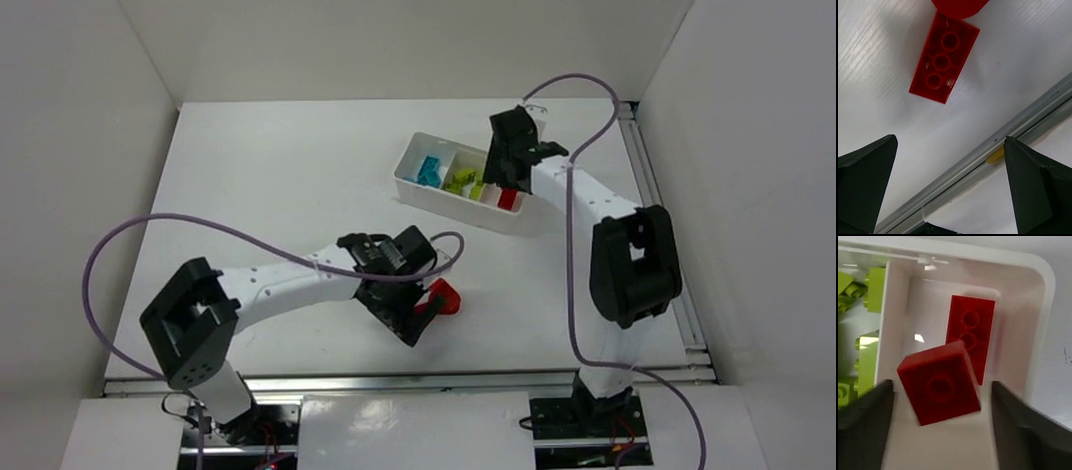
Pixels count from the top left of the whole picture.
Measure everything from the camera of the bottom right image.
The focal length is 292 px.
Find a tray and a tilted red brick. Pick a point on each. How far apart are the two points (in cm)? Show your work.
Tray: pixel (1046, 308), depth ~ 14.3 cm
Tilted red brick: pixel (939, 382), depth ~ 14.6 cm
Gap in the image plane ~ 6.5 cm
Depth gap = 14.6 - 14.3 = 0.3 cm
Distance = sqrt(gap in the image plane**2 + depth gap**2) = sqrt(6.5**2 + 0.3**2) = 6.5 cm
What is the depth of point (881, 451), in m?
0.126
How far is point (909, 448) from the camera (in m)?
0.208
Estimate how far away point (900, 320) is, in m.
0.222
